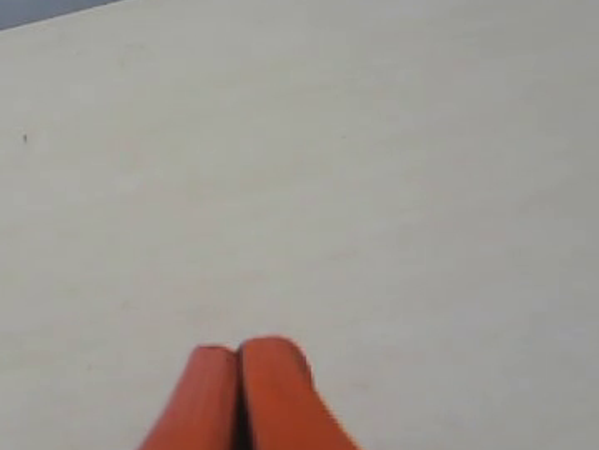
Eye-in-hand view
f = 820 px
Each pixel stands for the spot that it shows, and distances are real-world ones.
The segment joining pixel 325,199 and pixel 153,300 has a length of 9.9 cm.
Comparing pixel 102,405 with pixel 499,160, the object at greater depth is pixel 499,160.
Pixel 153,300 is at a depth of 37.1 cm.
